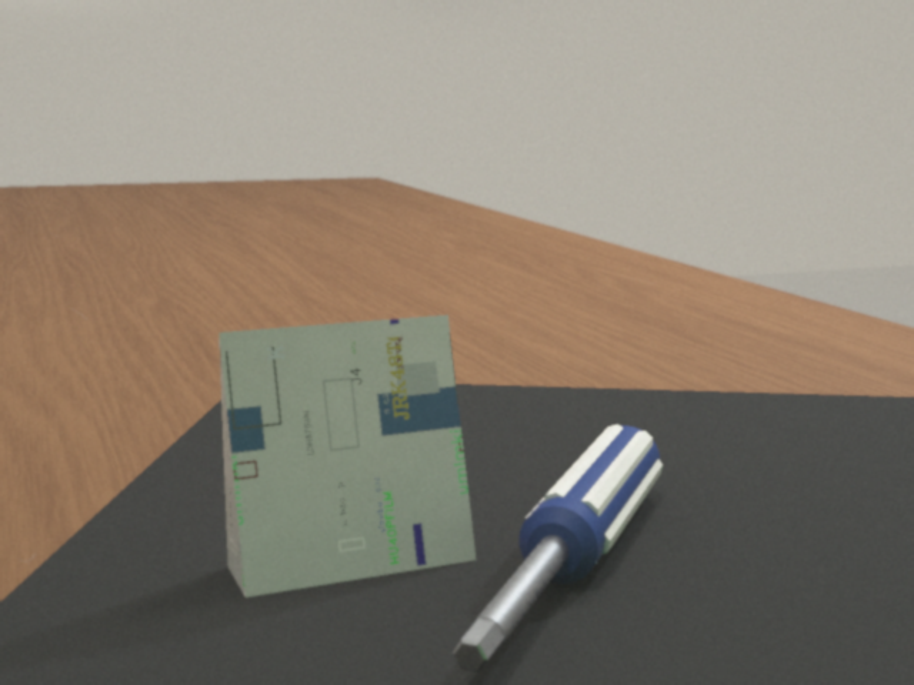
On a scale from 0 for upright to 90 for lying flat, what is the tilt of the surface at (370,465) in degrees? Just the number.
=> 18
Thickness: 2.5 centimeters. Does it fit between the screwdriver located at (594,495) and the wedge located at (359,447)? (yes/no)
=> No.
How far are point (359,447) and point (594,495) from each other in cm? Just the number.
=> 5.7
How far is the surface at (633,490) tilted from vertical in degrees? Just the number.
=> 23
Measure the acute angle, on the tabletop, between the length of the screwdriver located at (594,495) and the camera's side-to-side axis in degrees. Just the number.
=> 69
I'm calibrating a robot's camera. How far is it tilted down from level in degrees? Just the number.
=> 13
